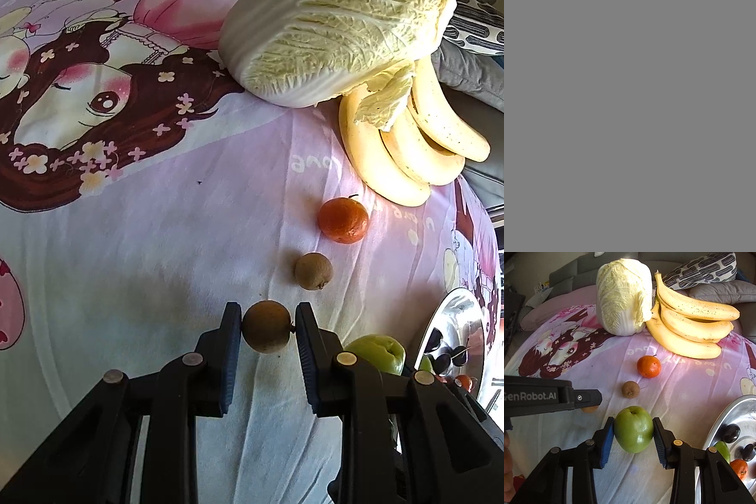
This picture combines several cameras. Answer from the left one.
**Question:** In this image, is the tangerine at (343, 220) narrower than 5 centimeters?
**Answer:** Yes.

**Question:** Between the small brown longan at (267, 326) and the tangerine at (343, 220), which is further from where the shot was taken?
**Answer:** The tangerine.

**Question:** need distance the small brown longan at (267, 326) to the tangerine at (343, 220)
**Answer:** Approximately 0.10 meters.

